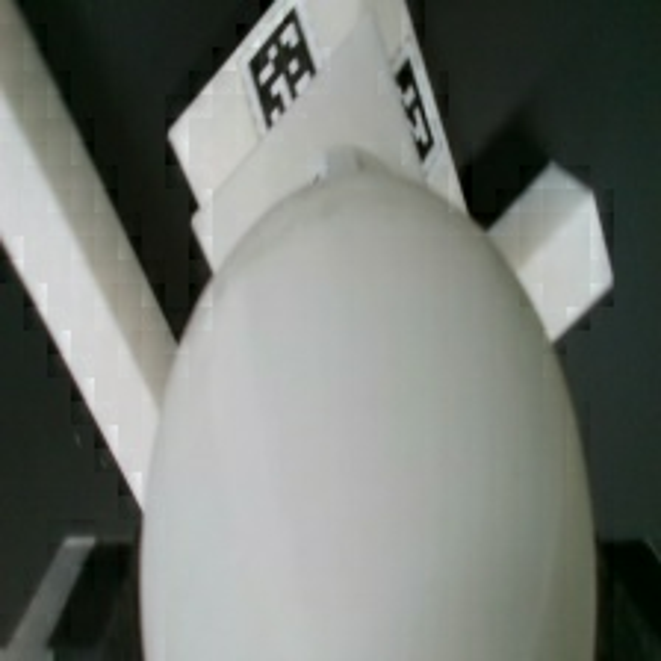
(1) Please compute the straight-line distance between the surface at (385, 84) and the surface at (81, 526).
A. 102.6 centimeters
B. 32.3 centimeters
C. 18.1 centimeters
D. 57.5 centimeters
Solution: C.
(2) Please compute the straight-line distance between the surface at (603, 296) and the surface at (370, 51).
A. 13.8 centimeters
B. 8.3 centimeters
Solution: A.
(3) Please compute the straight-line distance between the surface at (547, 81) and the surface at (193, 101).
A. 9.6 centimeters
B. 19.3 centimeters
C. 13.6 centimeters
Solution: C.
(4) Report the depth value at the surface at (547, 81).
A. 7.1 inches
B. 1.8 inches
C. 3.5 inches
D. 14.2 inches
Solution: A.
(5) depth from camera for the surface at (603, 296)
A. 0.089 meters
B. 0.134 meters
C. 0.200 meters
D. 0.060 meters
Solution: C.
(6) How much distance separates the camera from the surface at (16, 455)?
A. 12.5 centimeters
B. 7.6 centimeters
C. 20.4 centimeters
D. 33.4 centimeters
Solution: C.
